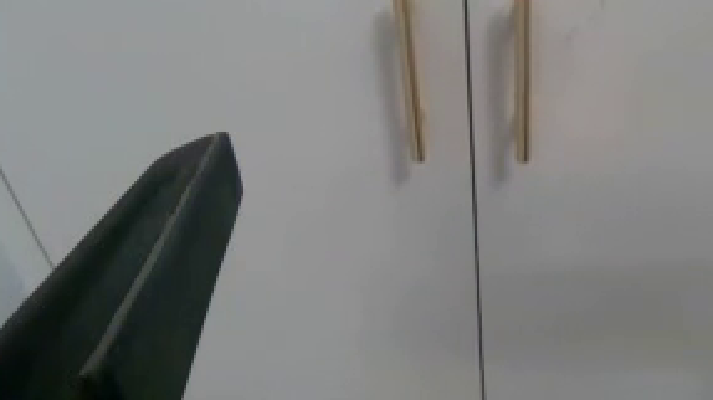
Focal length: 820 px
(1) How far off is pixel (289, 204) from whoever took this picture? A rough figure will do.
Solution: 73 cm.
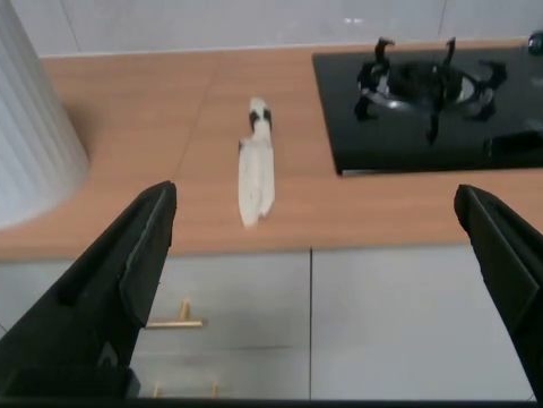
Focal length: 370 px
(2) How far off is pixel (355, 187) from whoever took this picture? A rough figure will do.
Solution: 40 cm.
